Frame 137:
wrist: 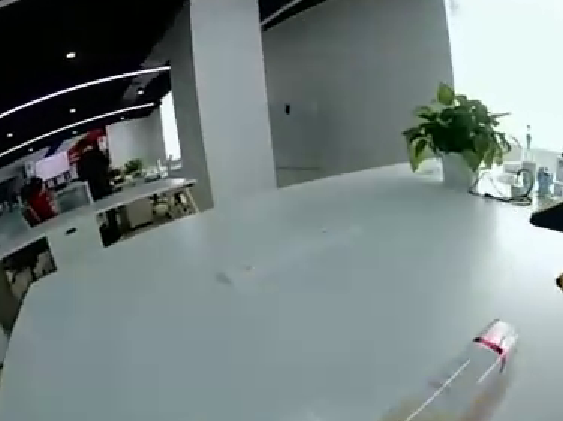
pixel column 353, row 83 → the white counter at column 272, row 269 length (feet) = 8.8
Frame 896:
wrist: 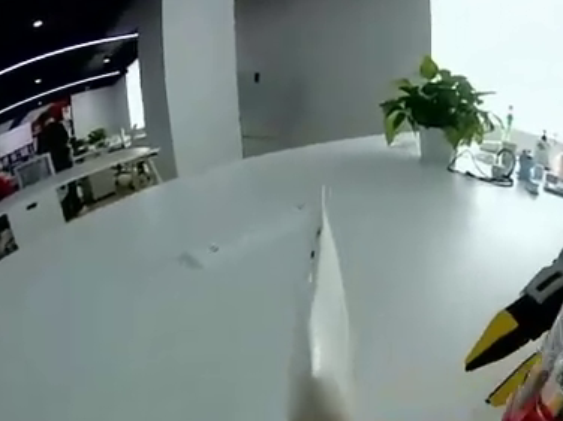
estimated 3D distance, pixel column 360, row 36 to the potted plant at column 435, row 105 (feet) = 6.1
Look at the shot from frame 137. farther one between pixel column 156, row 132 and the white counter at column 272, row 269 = pixel column 156, row 132
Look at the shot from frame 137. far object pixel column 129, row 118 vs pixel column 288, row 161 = pixel column 129, row 118
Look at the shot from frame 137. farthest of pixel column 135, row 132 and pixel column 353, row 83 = pixel column 135, row 132
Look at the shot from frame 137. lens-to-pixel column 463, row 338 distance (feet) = 0.9
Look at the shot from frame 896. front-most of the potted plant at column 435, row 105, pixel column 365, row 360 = pixel column 365, row 360
